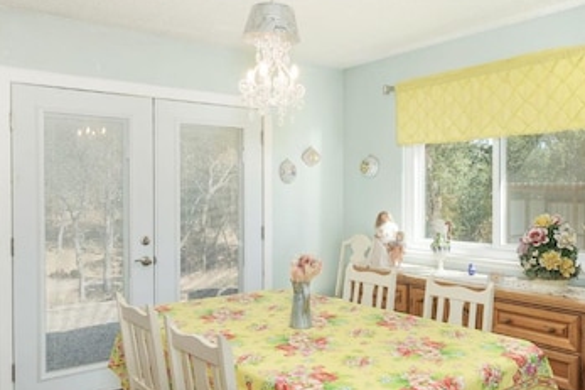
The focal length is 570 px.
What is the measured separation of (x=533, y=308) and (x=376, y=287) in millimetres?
890

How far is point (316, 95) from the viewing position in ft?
16.3

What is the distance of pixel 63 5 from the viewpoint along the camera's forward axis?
346cm

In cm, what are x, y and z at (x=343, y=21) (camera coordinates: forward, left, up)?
(373, -32, 110)

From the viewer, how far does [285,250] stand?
4695mm

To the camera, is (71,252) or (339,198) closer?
(71,252)

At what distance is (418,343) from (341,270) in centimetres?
272

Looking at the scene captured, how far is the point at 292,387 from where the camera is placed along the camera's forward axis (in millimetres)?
1754

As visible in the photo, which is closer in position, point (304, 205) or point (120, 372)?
point (120, 372)

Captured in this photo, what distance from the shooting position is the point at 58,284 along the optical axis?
3.62 meters

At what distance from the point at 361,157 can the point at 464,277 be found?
1.52m

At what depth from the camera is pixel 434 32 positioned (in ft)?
13.3

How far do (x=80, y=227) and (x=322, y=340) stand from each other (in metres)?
2.10

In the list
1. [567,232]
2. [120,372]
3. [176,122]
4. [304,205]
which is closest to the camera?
[120,372]

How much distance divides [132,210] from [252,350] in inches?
79.4

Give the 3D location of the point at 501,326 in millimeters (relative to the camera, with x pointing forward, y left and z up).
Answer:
(3337, -1241, -784)

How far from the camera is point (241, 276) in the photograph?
4.44 m

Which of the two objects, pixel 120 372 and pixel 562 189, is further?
pixel 562 189

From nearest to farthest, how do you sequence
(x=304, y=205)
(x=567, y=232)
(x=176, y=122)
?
(x=567, y=232)
(x=176, y=122)
(x=304, y=205)

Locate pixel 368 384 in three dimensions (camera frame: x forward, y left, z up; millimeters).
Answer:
(1769, -240, -599)

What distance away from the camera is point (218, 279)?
170 inches

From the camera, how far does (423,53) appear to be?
4.39 meters

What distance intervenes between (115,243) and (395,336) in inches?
87.7
